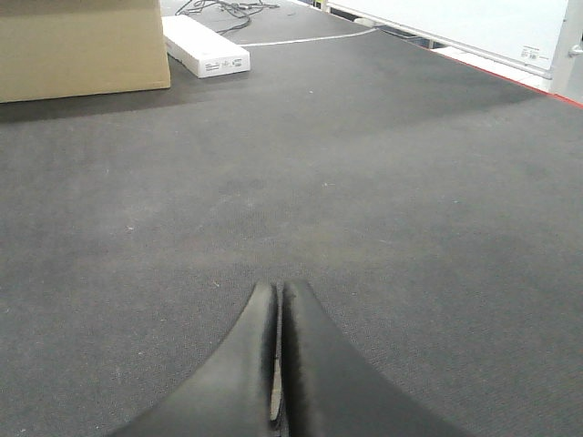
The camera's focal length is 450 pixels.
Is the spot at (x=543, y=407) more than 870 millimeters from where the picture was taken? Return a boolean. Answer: False
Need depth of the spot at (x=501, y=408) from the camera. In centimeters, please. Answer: Roughly 36.2 centimeters
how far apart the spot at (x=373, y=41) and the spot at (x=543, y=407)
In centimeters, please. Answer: Roughly 125.8 centimeters
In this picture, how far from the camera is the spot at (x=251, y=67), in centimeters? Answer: Roughly 119.4 centimeters
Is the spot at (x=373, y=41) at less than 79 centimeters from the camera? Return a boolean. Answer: False
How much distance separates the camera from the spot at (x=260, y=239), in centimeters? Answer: Roughly 55.3 centimeters
